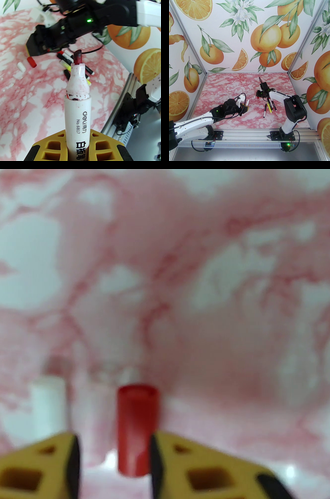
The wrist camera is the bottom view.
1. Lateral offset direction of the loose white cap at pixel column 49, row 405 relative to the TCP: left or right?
left
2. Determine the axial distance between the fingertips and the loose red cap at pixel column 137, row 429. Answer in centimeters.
That'd be 2.0 cm.
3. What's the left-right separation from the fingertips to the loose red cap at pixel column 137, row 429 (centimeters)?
My estimate is 0.6 cm right.
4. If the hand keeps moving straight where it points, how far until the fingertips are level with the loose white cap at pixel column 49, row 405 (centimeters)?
3.4 cm in the pointing direction.
